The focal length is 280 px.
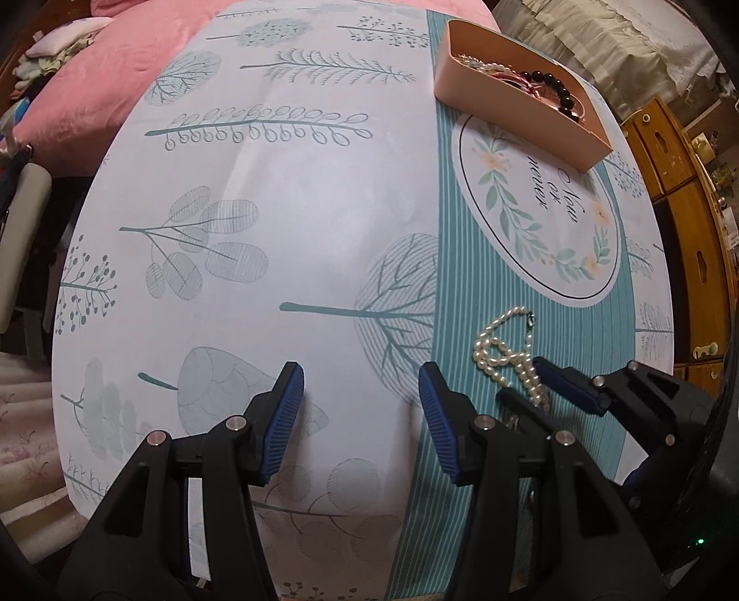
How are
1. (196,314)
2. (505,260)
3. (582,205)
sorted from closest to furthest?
(196,314)
(505,260)
(582,205)

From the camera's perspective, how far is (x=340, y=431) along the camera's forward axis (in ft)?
0.46

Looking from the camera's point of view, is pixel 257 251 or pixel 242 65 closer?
pixel 257 251

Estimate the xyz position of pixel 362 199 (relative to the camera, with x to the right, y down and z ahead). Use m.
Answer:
(0.000, -0.057, 0.169)

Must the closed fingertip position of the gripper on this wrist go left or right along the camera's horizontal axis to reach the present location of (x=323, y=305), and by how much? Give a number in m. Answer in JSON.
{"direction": "left", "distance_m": 0.021}

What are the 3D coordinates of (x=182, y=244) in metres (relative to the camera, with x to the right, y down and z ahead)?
(-0.112, -0.030, 0.151)

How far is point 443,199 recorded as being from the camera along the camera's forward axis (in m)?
0.18

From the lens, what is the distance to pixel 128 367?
13.0 centimetres

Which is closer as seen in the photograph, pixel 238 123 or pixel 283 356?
pixel 283 356

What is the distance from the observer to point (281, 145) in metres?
0.17

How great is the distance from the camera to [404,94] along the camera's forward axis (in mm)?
196

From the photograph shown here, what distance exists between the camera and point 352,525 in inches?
4.99

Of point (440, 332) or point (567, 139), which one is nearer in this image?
point (440, 332)

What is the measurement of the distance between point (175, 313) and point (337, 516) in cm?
15.3

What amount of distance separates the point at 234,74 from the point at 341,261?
214 mm

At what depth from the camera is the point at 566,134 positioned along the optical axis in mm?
176

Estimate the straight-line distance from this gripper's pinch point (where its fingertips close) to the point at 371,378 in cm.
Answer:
2.1

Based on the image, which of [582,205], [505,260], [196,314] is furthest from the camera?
[582,205]

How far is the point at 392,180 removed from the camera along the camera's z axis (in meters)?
0.17

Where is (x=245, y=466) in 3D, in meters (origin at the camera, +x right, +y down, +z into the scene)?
(-0.031, 0.046, 0.061)

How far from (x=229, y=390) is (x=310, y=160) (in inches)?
5.90

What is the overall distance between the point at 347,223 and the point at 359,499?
0.535ft

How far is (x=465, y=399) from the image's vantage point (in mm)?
90

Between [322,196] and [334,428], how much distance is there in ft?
0.44

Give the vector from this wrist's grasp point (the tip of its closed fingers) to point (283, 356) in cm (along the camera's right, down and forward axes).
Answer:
(-4.1, -0.1, 1.4)

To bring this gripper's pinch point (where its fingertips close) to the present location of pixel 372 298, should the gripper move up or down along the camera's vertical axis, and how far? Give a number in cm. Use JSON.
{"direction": "up", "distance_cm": 3.1}

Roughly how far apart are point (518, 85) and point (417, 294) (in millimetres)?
245
